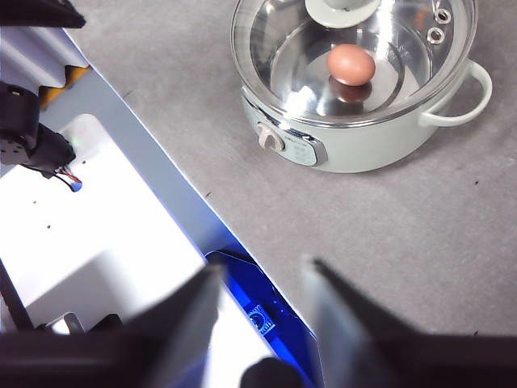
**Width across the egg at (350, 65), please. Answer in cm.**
approx. 5.6 cm

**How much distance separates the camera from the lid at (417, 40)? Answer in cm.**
approx. 41.6 cm

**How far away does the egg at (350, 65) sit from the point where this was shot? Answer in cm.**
approx. 41.6 cm

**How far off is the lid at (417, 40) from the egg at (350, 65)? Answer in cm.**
approx. 8.0 cm

